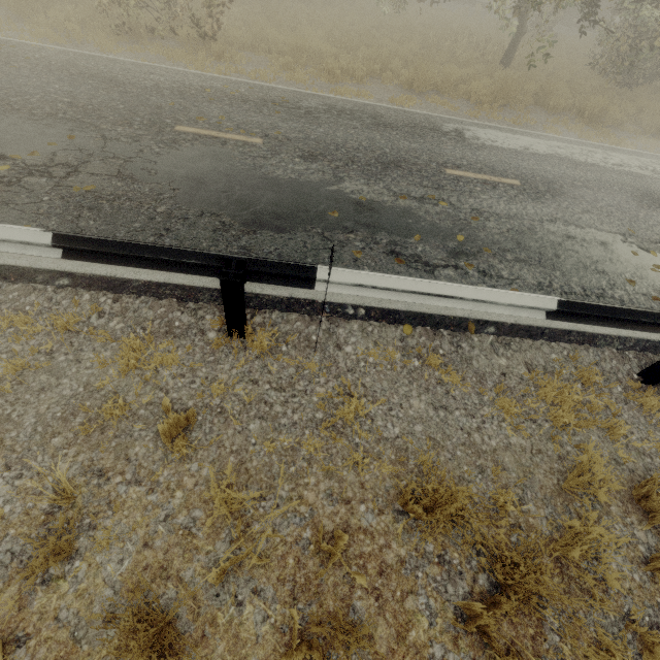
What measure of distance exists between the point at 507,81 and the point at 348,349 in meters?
11.7

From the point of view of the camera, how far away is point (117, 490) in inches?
103

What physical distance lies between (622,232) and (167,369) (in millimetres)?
7675

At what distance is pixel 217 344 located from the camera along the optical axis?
3.57 meters

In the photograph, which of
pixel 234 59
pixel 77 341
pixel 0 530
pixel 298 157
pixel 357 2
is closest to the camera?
pixel 0 530

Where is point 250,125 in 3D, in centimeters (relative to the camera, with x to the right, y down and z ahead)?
(-156, -401, 646)

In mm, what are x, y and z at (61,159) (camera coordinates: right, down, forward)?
(-3943, -2505, 4844)

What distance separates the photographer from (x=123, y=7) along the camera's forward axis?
8812 mm

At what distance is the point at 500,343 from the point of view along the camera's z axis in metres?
4.12

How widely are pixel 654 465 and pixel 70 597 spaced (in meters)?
5.25

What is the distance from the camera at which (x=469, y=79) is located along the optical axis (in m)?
11.1

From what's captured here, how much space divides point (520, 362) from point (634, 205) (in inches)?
219

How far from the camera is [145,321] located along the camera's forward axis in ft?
11.8

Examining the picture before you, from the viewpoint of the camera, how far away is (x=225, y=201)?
4.81 meters

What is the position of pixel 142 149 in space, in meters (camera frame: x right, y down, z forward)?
(-3.02, -2.92, 5.33)

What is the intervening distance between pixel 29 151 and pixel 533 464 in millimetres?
7709

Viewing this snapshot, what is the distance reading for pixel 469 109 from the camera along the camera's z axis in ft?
32.7

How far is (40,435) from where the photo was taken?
109 inches

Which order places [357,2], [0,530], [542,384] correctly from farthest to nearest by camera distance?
[357,2]
[542,384]
[0,530]

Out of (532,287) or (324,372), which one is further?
(532,287)

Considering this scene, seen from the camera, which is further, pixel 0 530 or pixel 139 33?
pixel 139 33

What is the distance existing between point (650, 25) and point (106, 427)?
57.1 ft
